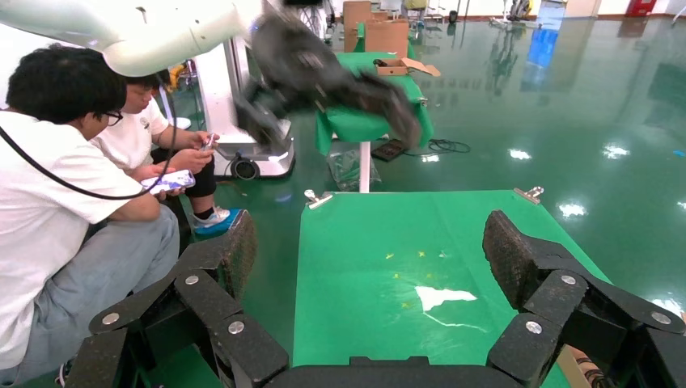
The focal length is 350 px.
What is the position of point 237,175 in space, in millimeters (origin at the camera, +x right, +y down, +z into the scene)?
(-743, -158, 2428)

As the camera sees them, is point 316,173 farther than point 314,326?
Yes

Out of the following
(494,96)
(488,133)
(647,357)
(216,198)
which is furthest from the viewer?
(494,96)

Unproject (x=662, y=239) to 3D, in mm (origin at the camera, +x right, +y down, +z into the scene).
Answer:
(1719, 226, 1892)

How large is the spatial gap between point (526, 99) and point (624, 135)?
97.9 centimetres

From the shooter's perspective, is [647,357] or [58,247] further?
[58,247]

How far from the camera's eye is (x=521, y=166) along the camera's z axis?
2538 millimetres

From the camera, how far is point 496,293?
0.656 metres

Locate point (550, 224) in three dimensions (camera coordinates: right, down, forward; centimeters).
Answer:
(48.3, 6.2, 82.6)

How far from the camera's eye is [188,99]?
3.663 m

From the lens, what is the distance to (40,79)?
2.599ft

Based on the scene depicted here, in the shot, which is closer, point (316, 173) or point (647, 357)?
point (647, 357)

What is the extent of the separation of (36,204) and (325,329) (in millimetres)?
646

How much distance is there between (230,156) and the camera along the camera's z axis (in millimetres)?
2358

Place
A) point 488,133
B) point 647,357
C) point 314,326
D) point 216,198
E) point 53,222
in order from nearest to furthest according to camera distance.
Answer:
1. point 647,357
2. point 314,326
3. point 53,222
4. point 216,198
5. point 488,133

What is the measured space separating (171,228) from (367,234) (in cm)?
60.9

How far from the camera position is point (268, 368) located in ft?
0.231

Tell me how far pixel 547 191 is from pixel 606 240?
0.483m

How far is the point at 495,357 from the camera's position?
0.071 meters

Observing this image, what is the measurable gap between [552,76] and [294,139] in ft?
10.688

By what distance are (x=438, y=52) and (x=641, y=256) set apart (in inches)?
155.60

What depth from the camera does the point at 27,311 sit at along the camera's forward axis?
759 mm

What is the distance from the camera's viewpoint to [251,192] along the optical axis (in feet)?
7.790
